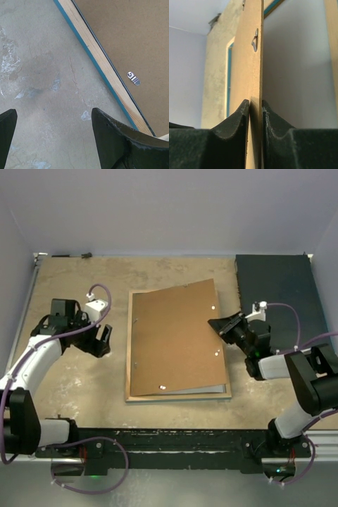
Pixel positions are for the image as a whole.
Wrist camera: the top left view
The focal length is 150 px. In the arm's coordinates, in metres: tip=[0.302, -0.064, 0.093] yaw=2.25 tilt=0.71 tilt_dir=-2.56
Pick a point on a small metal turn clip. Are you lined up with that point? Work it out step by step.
Small metal turn clip: pixel (133, 78)
Going straight down, the gripper lands at: (51, 96)
Gap right in the image ≈ 0.114 m
Gap up in the image ≈ 0.029 m
Image right, in the arm's axes = (cos(yaw), sin(yaw)) = (cos(2.25), sin(2.25)) = (-0.628, 0.778)
Image up, in the arm's axes = (-sin(yaw), cos(yaw)) = (-0.778, -0.628)
Move = gap right × image right + gap up × image up = 0.114 × (-0.628, 0.778) + 0.029 × (-0.778, -0.628) = (-0.094, 0.070) m
Target = tip + move = (0.302, -0.064) + (-0.094, 0.070) = (0.208, 0.006) m
Distance to move = √((-0.094)² + 0.070²) = 0.117 m
Lined up (within 0.02 m)? 0.117 ≥ 0.02, so no
